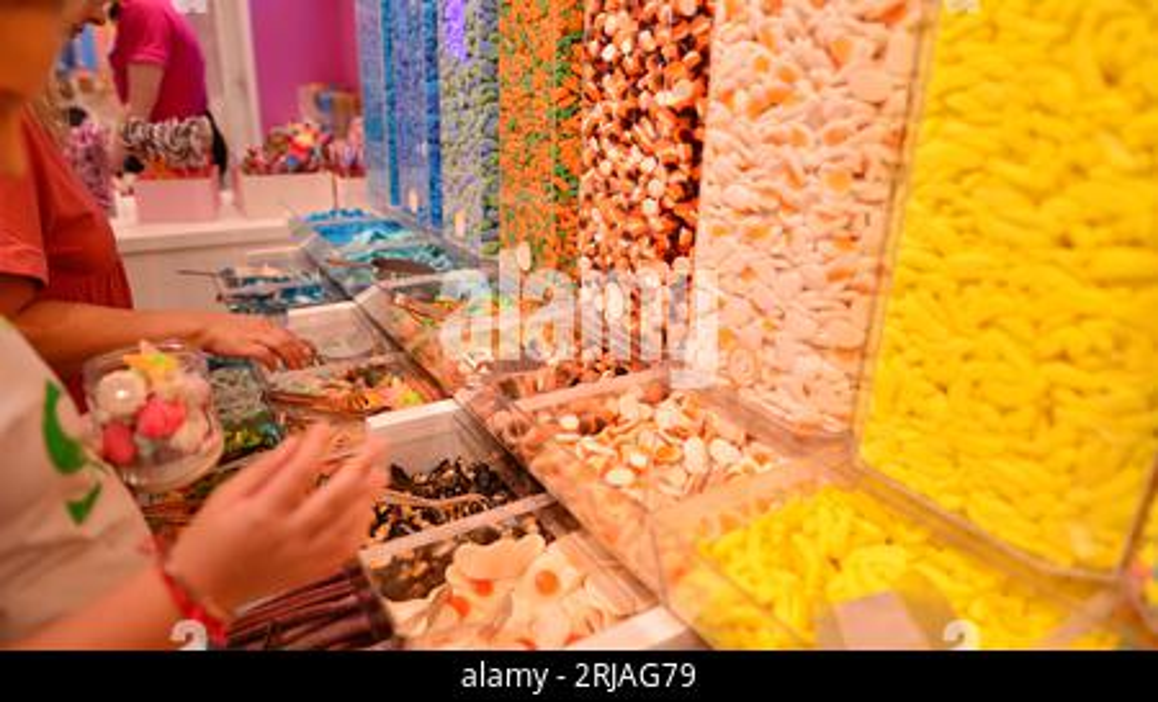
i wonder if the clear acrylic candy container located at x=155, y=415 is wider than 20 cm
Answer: No
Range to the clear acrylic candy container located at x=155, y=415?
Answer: 74.0 cm
